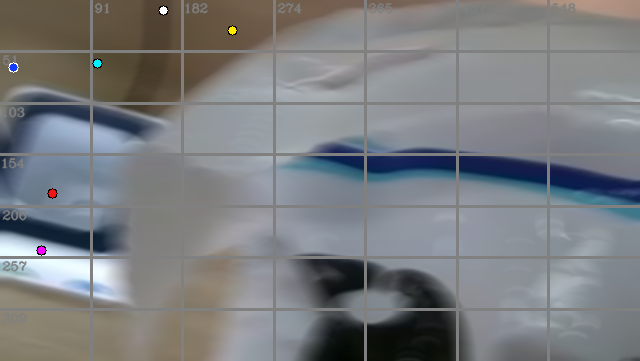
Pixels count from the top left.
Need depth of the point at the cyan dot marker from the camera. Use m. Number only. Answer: 0.484
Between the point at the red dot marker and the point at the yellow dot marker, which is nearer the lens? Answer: point at the red dot marker
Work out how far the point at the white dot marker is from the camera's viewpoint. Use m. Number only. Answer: 0.511
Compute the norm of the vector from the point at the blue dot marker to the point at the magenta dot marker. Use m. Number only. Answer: 0.172
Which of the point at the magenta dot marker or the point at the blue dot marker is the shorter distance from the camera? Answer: point at the magenta dot marker
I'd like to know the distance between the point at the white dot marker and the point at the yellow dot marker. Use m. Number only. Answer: 0.055
